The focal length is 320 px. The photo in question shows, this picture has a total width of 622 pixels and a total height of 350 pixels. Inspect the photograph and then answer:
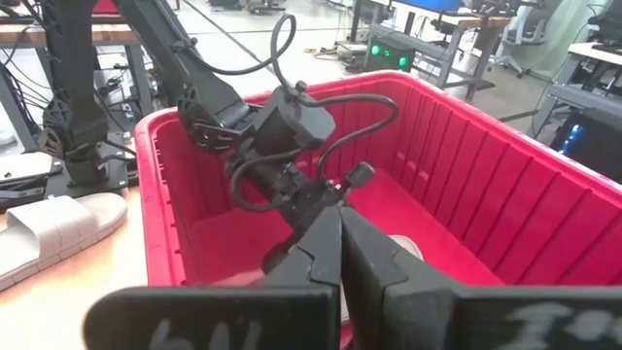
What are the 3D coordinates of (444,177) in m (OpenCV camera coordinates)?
(0.215, 0.006, 0.507)

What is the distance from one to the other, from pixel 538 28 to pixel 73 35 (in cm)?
493.1

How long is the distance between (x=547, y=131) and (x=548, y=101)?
27.7cm

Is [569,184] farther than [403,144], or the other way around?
[403,144]

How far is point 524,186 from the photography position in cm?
39.0

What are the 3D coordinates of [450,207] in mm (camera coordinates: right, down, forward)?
(227, 55, 512)

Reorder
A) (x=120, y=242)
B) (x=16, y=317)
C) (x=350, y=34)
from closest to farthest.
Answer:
(x=16, y=317) → (x=120, y=242) → (x=350, y=34)

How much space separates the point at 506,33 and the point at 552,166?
4540 millimetres

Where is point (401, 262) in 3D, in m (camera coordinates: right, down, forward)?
(0.019, 0.019, 0.066)

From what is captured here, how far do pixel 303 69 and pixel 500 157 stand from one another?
3.50m

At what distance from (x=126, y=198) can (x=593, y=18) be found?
13.583ft

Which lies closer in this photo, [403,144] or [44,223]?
[44,223]

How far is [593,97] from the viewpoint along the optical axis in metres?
2.21

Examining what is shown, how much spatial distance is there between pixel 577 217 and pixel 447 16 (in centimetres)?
288.6

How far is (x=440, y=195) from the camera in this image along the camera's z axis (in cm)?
52.3

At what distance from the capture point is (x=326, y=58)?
13.386ft

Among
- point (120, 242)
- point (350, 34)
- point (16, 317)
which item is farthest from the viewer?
point (350, 34)

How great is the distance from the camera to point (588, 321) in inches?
1.37

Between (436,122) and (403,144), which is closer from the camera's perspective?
(436,122)

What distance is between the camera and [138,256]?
48.2cm

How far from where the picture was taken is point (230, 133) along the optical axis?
35.3 centimetres

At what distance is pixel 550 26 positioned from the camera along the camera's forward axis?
3.86 metres

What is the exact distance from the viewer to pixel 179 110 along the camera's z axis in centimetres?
37.9
